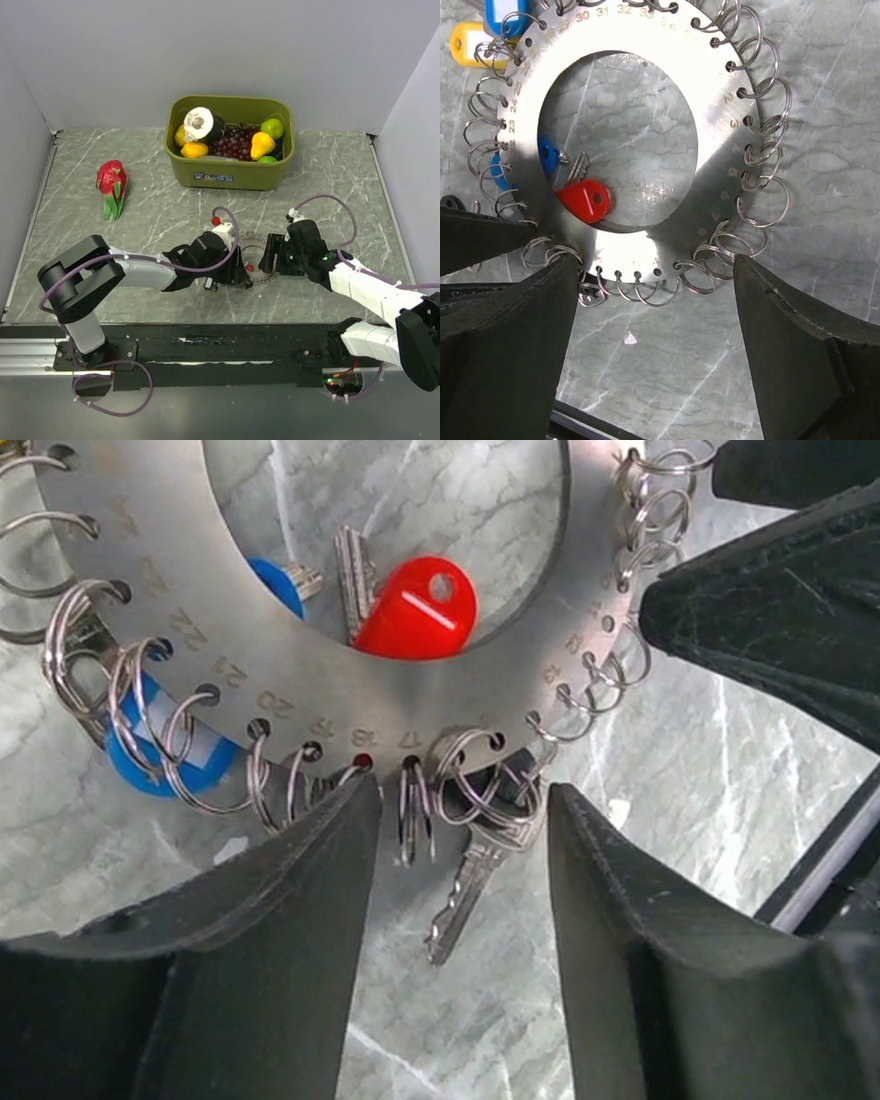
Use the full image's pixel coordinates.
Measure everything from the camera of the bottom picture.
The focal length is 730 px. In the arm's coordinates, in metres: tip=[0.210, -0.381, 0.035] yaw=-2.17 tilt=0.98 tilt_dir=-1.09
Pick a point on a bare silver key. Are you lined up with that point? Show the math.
Bare silver key: at (473, 881)
Spot straight below the gripper: (425, 786)
Gap right in the picture ~ 0.018 m
Gap up in the picture ~ -0.026 m
Picture right, in the arm's axes = (cos(yaw), sin(yaw)) = (cos(-2.17), sin(-2.17)) = (-0.564, -0.826)
Picture up, in the arm's axes = (-sin(yaw), cos(yaw)) = (0.826, -0.564)
Move = gap right * picture right + gap up * picture up = 0.018 * (-0.564, -0.826) + (-0.026) * (0.826, -0.564) = (-0.032, 0.000) m
Goal = tip + move = (0.210, -0.381) + (-0.032, 0.000) = (0.178, -0.381) m
Length of the move = sqrt((-0.032)**2 + 0.000**2) = 0.032 m
Lined up (within 0.02 m)? 0.032 >= 0.02, so no
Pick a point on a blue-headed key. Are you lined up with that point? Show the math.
Blue-headed key: at (279, 587)
Spot straight below the gripper: (425, 786)
Gap right in the picture ~ -0.032 m
Gap up in the picture ~ 0.041 m
Picture right, in the arm's axes = (cos(yaw), sin(yaw)) = (cos(-2.17), sin(-2.17)) = (-0.564, -0.826)
Picture up, in the arm's axes = (-sin(yaw), cos(yaw)) = (0.826, -0.564)
Move = gap right * picture right + gap up * picture up = -0.032 * (-0.564, -0.826) + 0.041 * (0.826, -0.564) = (0.052, 0.003) m
Goal = tip + move = (0.210, -0.381) + (0.052, 0.003) = (0.262, -0.378) m
Length of the move = sqrt(0.052**2 + 0.003**2) = 0.052 m
Lined up (within 0.02 m)? 0.052 >= 0.02, so no
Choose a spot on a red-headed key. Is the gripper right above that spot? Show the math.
Red-headed key: at (418, 610)
Spot straight below the gripper: (425, 786)
Gap right in the picture ~ -0.003 m
Gap up in the picture ~ 0.038 m
Picture right, in the arm's axes = (cos(yaw), sin(yaw)) = (cos(-2.17), sin(-2.17)) = (-0.564, -0.826)
Picture up, in the arm's axes = (-sin(yaw), cos(yaw)) = (0.826, -0.564)
Move = gap right * picture right + gap up * picture up = -0.003 * (-0.564, -0.826) + 0.038 * (0.826, -0.564) = (0.033, -0.019) m
Goal = tip + move = (0.210, -0.381) + (0.033, -0.019) = (0.243, -0.400) m
Length of the move = sqrt(0.033**2 + (-0.019)**2) = 0.038 m
Lined up (within 0.02 m)? 0.038 >= 0.02, so no
